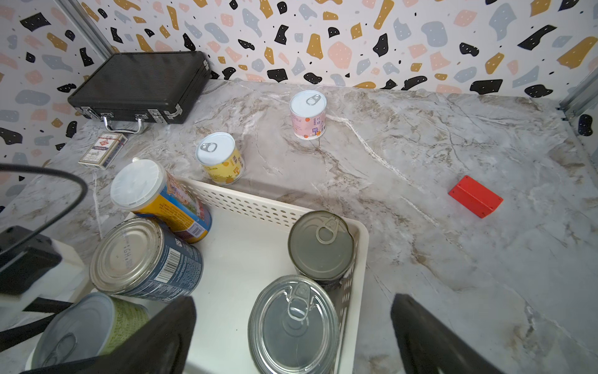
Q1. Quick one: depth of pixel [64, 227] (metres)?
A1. That's 0.412 metres.

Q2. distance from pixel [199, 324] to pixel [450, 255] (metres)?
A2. I get 0.383 metres.

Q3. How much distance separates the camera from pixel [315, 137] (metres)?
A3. Close to 0.452 metres.

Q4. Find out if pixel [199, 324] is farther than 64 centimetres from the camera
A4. No.

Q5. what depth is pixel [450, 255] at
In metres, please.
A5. It's 0.315 metres away.

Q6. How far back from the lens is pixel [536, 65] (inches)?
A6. 16.7 inches from the camera.

